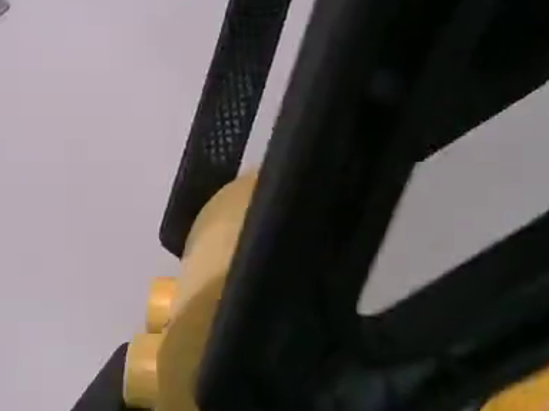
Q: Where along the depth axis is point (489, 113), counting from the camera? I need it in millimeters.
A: 106 mm
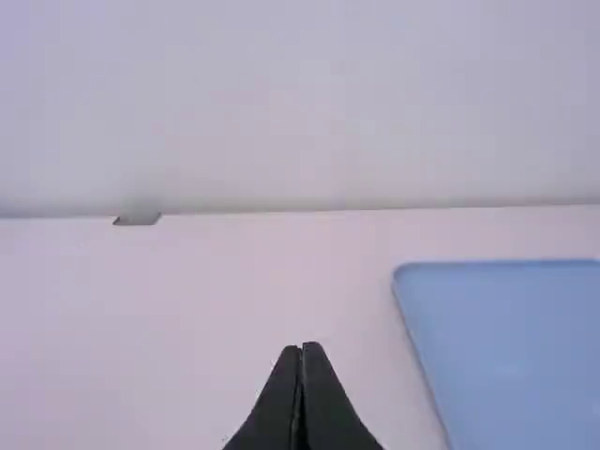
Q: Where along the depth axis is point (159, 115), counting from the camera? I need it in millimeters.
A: 525 mm
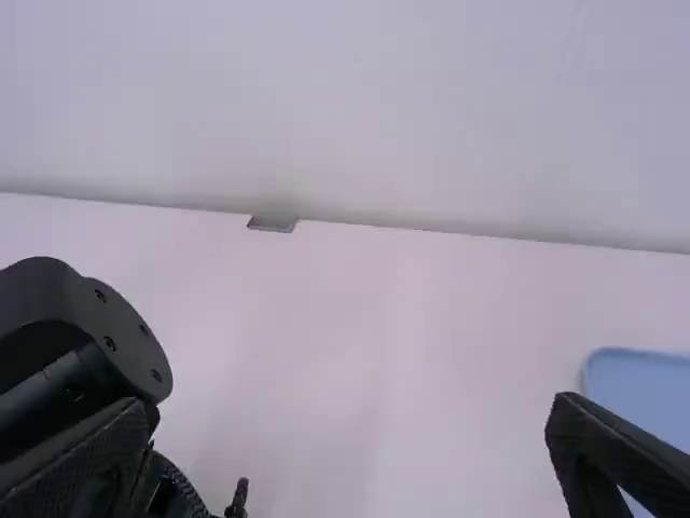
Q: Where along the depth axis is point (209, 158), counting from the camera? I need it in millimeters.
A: 569 mm
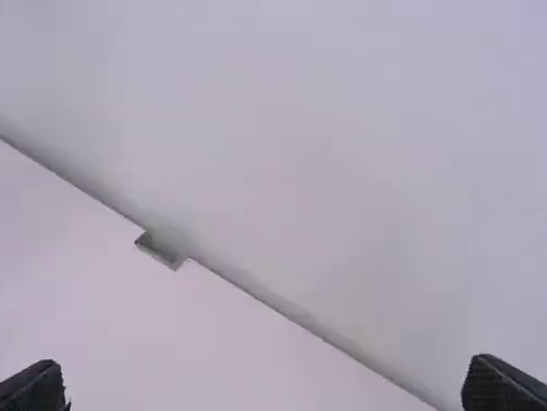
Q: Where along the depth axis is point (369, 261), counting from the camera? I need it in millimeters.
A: 472 mm
